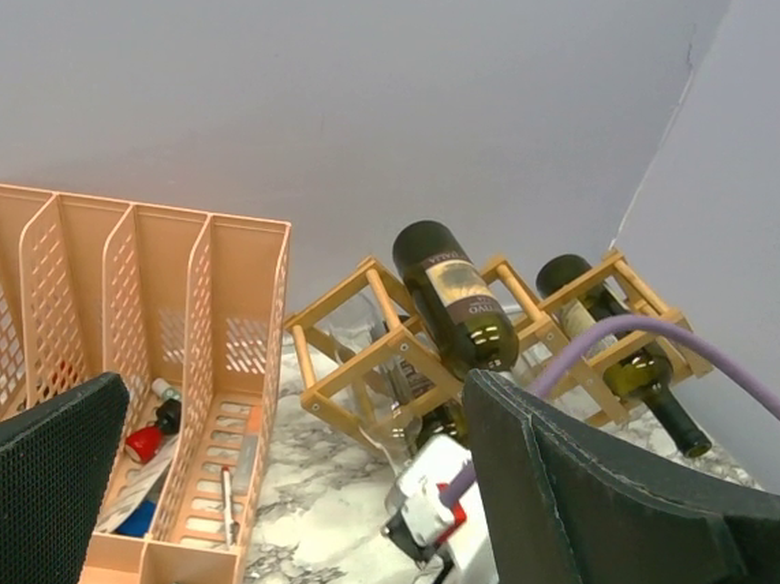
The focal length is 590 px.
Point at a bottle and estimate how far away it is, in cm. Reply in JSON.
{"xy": [467, 322], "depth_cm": 54.3}
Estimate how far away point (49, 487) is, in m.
0.106
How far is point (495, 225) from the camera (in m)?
0.878
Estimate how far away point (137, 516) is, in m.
0.597
